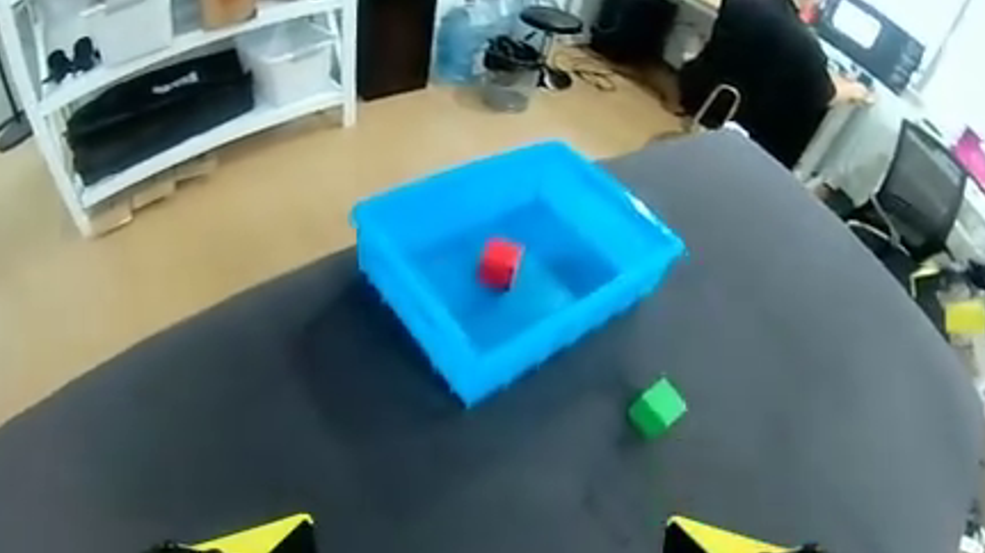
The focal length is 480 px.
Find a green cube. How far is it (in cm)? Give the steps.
Location: (657, 407)
Edge pixels: (637, 429), (676, 390)
Apparent size = √((676 - 637)² + (429 - 390)²) = 55 px
Real size ≈ 4.2 cm
Distance = focal length × real size / apparent size = 480 × 4.2 / 55 = 36.7 cm
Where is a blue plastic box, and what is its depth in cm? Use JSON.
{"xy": [595, 247], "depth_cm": 45.6}
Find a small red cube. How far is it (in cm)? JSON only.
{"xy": [503, 257], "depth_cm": 38.7}
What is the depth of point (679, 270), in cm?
46.7
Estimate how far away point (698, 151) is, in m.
0.63
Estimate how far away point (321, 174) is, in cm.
153.6
